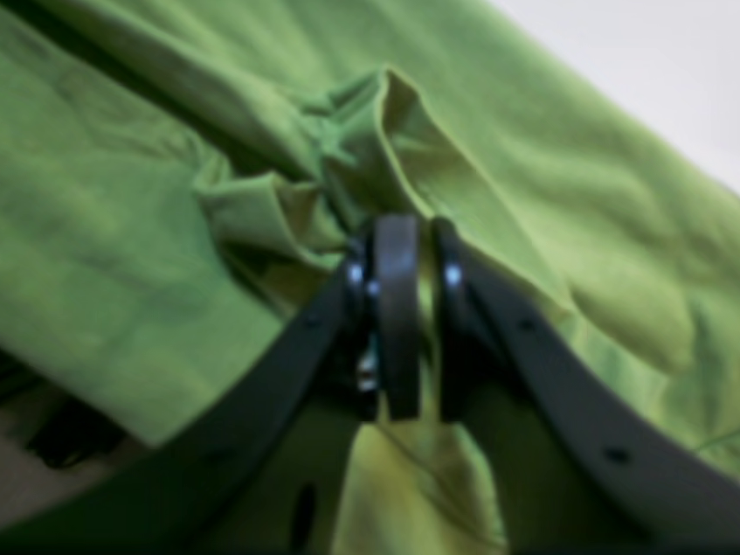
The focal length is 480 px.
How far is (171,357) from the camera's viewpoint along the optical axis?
0.142 m

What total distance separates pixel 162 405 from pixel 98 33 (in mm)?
102

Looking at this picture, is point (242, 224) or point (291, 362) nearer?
point (291, 362)

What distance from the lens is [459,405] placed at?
0.099 metres

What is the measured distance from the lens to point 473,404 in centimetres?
9.3

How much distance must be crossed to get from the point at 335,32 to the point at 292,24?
13 mm

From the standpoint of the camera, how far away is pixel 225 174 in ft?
0.477

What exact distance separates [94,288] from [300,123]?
0.243 feet

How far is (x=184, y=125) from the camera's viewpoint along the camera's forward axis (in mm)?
146

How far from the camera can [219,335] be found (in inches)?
5.63

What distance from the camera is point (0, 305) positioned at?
0.452ft

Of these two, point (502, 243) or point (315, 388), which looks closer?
point (315, 388)

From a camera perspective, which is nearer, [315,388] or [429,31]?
[315,388]

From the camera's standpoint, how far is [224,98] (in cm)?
13.9

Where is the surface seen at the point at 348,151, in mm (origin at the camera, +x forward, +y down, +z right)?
(139, -36, -6)

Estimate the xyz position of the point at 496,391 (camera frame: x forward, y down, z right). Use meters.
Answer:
(0.080, 0.020, 0.022)

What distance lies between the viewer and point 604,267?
149 mm

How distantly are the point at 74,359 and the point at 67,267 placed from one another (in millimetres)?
25

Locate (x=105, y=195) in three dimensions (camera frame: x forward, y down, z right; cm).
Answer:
(14.5, -2.3, -7.4)

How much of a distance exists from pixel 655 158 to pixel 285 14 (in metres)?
0.122

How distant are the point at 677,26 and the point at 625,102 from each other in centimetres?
3.5
